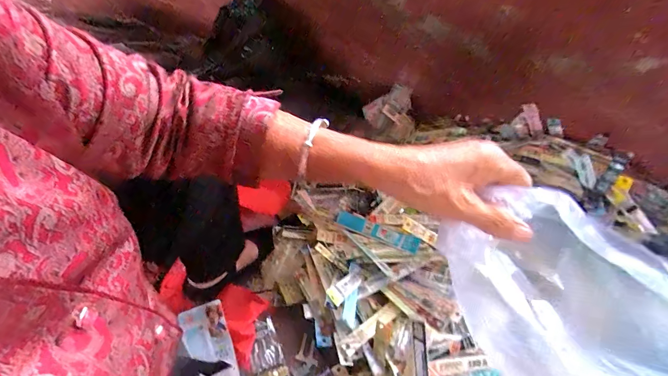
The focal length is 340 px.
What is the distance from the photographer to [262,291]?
694 mm

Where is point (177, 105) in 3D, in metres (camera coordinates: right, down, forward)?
(-0.129, -0.068, 0.273)

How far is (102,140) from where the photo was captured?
23.8 centimetres

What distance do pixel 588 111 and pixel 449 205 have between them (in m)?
0.851

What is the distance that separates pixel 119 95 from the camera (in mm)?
232

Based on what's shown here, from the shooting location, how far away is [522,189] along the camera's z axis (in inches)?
9.67

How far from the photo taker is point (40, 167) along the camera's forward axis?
0.174 metres

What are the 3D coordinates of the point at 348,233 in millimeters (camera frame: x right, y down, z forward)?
(29, 94, 709)

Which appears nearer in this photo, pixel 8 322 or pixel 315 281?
pixel 8 322

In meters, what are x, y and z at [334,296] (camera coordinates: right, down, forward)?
(0.000, 0.165, 0.520)

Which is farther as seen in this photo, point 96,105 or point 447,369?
point 447,369

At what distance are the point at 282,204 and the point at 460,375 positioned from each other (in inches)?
18.40

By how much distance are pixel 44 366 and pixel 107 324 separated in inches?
1.72

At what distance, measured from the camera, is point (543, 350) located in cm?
27.1

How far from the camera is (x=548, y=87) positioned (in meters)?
0.849

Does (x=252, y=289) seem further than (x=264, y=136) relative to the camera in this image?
Yes

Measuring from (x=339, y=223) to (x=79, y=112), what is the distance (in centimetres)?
55.7

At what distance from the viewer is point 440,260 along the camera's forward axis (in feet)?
2.179

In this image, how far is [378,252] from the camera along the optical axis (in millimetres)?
667

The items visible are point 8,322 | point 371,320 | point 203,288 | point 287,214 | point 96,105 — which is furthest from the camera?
point 287,214

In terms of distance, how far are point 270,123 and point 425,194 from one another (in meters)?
0.133

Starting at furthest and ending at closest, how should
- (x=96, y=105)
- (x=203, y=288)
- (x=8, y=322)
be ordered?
1. (x=203, y=288)
2. (x=96, y=105)
3. (x=8, y=322)

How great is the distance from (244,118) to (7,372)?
0.202 meters
